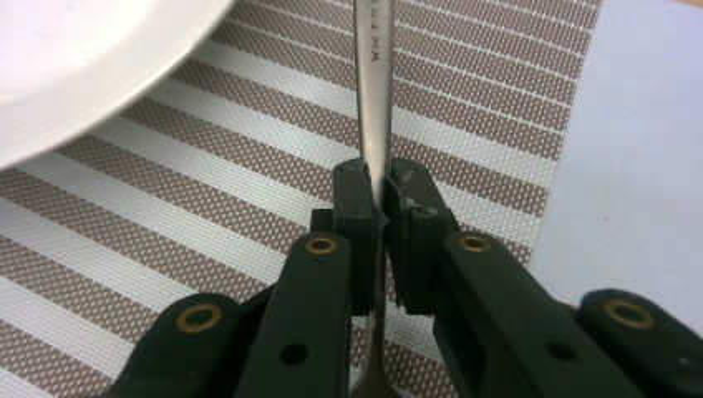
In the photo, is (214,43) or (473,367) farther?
(214,43)

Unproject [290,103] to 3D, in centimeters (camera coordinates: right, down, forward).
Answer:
(-2.3, -3.7, 14.1)

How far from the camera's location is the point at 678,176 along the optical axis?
0.421ft

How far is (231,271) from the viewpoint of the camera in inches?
4.77

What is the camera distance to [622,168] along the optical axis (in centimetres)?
13.0

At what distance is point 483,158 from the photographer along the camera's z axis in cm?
13.2

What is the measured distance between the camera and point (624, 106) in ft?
0.451

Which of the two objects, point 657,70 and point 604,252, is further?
point 657,70

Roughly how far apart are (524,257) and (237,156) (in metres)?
0.107

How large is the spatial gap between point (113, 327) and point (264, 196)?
0.211 feet

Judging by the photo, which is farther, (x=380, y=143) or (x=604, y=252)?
(x=604, y=252)

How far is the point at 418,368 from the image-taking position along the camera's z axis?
110 millimetres

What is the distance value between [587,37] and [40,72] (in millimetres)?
221

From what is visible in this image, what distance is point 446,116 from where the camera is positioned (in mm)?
138

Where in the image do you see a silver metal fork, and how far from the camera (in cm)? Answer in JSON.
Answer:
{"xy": [373, 92], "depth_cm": 9.7}

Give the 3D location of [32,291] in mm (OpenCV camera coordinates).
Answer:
(-107, 31, 120)

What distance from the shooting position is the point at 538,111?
0.138 metres

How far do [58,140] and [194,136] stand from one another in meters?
0.045
